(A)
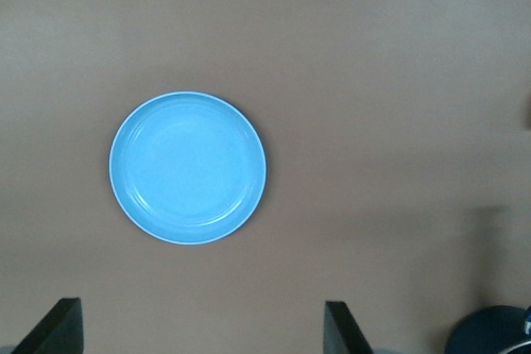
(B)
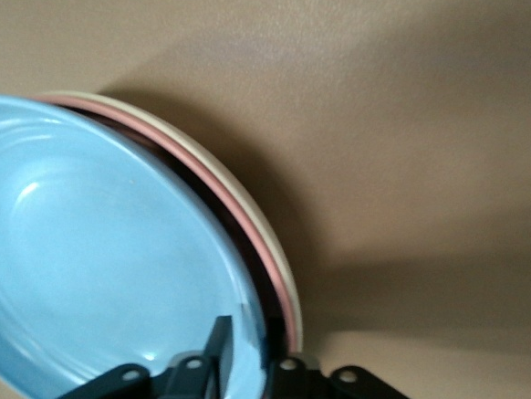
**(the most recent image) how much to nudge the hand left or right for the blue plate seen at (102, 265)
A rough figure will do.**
8 centimetres to the left

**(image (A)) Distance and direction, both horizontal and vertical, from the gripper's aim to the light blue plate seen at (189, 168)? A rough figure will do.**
4 centimetres to the left, then 1 centimetre up

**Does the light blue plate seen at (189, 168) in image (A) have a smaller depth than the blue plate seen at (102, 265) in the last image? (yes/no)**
No

